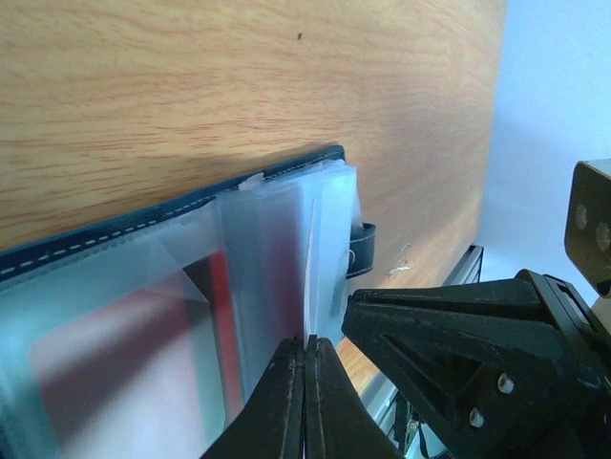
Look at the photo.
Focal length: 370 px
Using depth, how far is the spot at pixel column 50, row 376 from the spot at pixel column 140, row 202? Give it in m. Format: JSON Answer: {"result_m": 0.042}
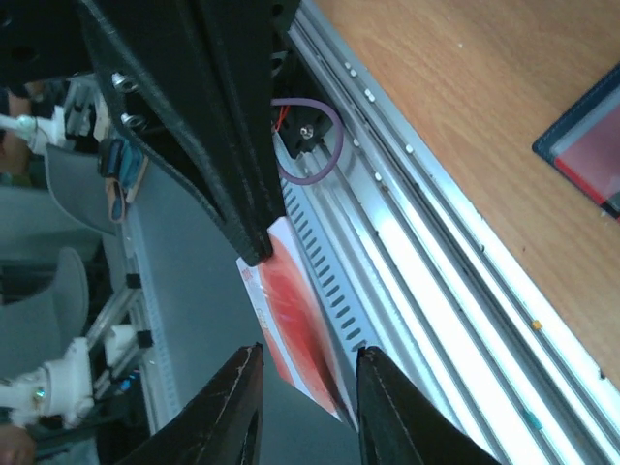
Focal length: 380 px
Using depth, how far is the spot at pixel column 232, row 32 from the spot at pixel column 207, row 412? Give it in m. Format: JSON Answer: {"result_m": 0.088}
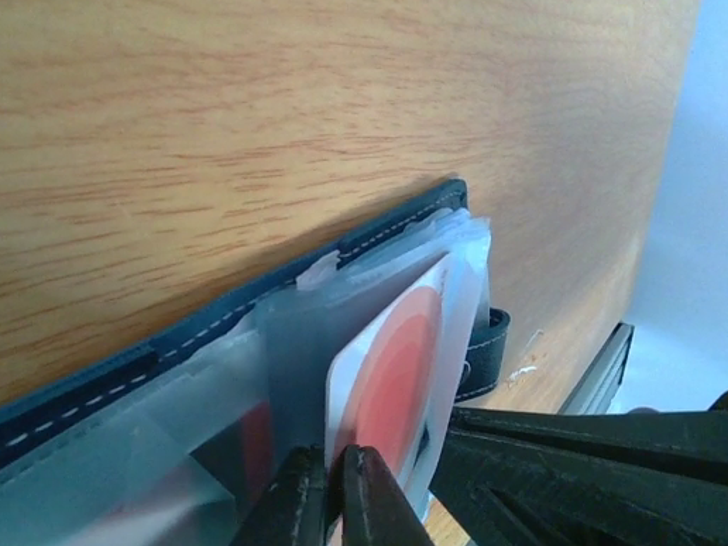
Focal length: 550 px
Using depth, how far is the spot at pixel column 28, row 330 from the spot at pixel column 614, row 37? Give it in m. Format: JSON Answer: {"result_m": 0.277}
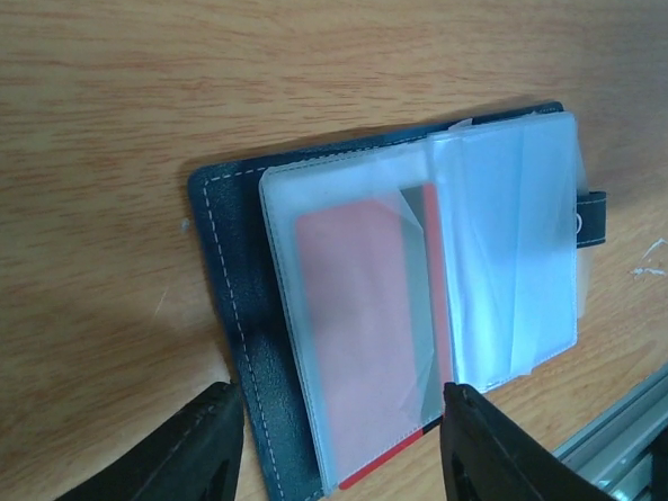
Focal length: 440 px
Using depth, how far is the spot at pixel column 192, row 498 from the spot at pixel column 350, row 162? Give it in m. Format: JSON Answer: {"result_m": 0.086}
